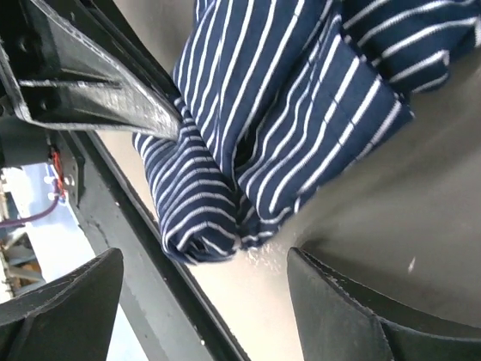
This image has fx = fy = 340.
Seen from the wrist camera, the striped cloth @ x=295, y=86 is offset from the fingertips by 3 cm right.
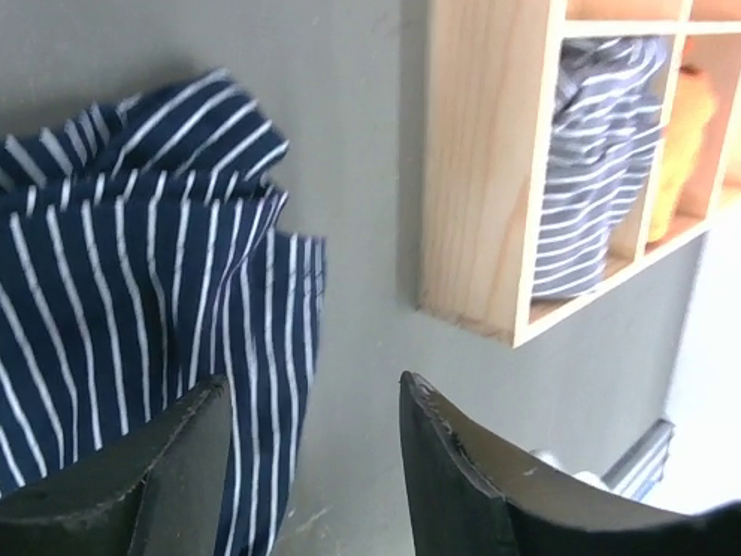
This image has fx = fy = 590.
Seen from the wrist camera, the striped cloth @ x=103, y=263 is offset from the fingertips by 5 cm left.
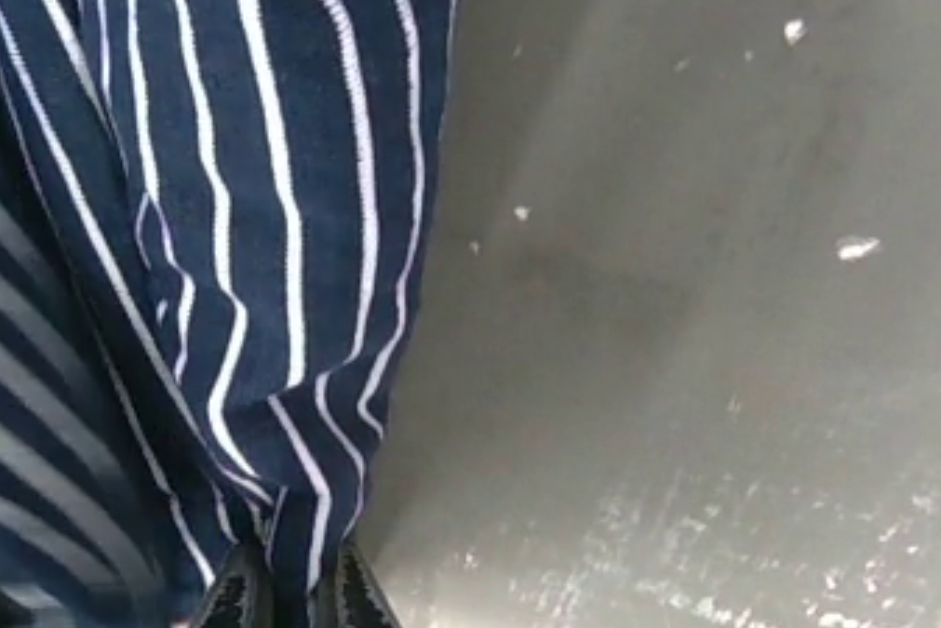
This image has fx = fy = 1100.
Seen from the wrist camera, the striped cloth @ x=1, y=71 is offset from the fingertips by 3 cm left.
